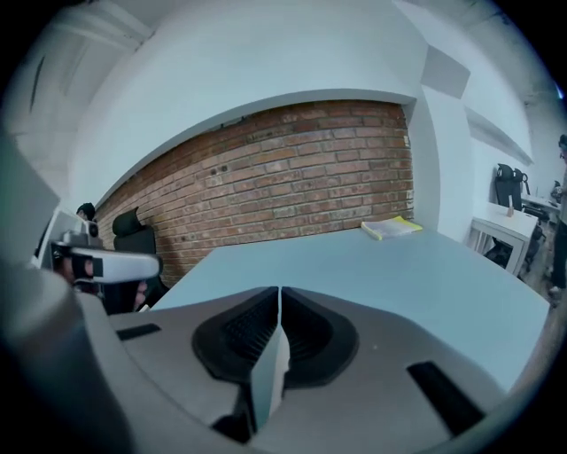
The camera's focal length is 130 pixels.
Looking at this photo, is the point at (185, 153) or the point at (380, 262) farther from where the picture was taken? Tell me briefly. The point at (185, 153), I'd say.
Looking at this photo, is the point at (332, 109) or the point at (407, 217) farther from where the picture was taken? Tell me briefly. The point at (407, 217), I'd say.
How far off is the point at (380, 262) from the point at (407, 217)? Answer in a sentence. The distance is about 52.2cm.
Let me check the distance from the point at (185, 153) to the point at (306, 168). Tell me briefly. Best guess: 72.5cm.
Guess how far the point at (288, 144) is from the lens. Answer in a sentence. It's about 60.9cm away.
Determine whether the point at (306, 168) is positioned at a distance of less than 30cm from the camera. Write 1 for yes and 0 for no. 0
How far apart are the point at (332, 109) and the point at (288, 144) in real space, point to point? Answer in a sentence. It comes to 29.9cm.
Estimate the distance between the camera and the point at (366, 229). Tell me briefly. Roughly 61.8cm.
